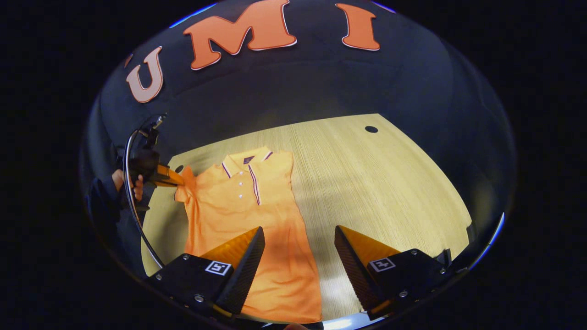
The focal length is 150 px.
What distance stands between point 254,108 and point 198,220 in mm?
472

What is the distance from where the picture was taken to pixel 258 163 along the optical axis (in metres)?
0.43

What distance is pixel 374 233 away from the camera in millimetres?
244

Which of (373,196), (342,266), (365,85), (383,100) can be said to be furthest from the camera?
(383,100)

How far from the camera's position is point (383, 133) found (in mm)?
487

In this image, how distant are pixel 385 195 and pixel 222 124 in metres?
0.63

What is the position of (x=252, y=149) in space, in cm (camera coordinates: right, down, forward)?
(-15.3, -7.9, 51.5)

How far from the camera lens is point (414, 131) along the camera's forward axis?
0.58 m

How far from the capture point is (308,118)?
1.933ft

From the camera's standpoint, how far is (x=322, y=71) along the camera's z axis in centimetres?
39.5

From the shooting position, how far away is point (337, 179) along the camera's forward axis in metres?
0.36

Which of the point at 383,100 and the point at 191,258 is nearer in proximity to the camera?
the point at 191,258

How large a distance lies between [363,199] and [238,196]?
0.31m

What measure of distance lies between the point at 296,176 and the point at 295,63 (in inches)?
16.26

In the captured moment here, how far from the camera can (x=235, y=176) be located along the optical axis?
41.3 centimetres

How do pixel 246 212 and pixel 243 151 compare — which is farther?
pixel 243 151

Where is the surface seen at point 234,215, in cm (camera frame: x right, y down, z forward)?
(-14.4, 12.6, 31.4)
